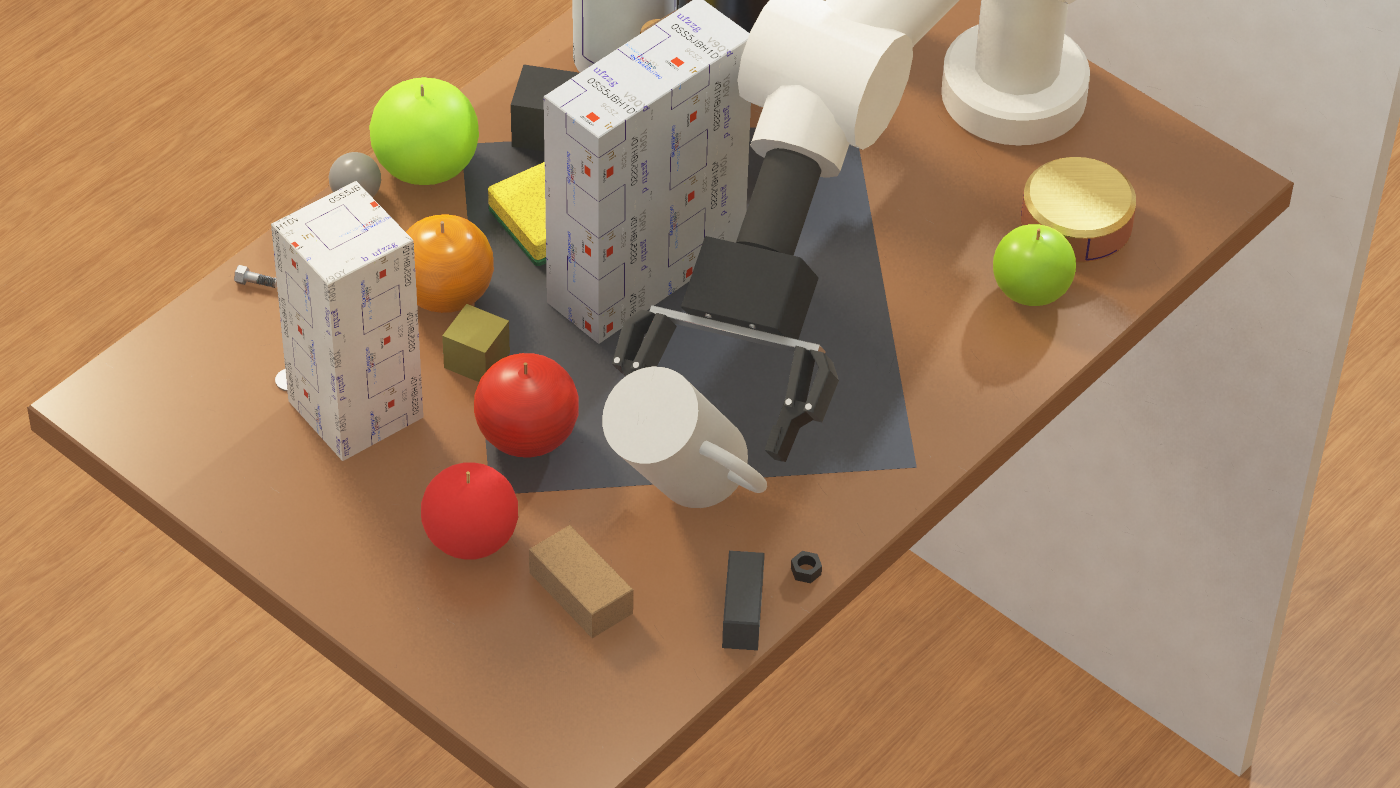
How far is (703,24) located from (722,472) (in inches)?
12.84

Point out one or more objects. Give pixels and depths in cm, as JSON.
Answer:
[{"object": "box", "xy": [644, 167], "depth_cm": 262.4}]

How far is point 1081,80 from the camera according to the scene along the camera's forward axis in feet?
9.398

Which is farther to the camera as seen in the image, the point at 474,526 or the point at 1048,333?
the point at 1048,333

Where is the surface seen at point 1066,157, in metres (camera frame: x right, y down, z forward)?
(0.279, -0.180, 2.812)

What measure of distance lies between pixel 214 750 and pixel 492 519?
111.3 cm

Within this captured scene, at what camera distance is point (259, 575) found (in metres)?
2.573

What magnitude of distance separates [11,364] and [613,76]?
1474 millimetres

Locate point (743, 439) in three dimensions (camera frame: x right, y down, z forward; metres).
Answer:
(0.031, 0.032, 2.604)

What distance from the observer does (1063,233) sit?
2.761 m

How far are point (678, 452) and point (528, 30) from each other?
181.8 centimetres

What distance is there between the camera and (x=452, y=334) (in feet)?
8.783

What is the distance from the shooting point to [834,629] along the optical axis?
3690 millimetres

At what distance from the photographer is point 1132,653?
3.587 m

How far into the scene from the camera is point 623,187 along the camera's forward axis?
2.620m

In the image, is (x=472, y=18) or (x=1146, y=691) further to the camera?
(x=472, y=18)

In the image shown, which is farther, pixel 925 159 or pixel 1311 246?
pixel 1311 246

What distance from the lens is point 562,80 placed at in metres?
2.838
